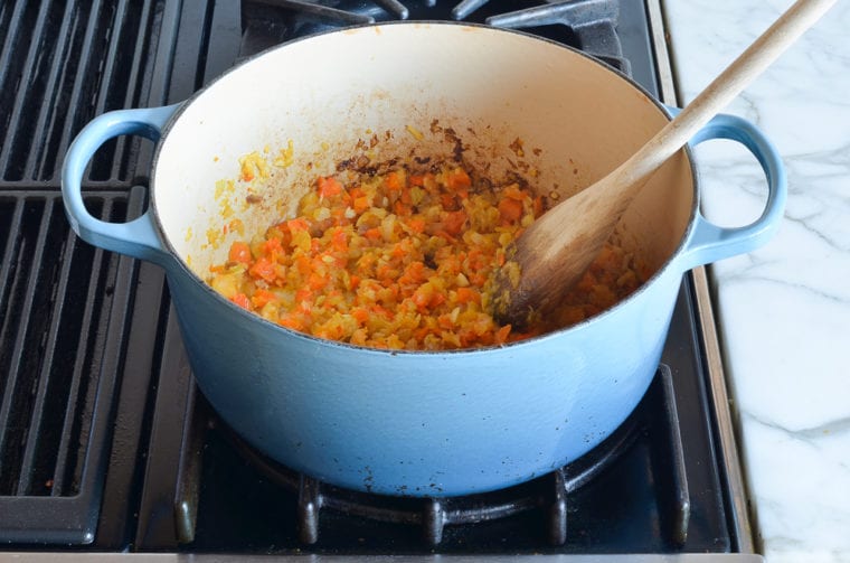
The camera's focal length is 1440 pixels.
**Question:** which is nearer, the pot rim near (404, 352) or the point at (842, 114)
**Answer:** pot rim near (404, 352)

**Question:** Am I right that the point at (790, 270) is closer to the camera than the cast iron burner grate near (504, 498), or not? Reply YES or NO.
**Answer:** NO

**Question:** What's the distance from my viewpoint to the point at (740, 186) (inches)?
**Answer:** 35.3

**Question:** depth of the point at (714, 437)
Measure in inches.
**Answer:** 30.0

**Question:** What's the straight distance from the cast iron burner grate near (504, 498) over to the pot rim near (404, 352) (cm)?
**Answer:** 14.5

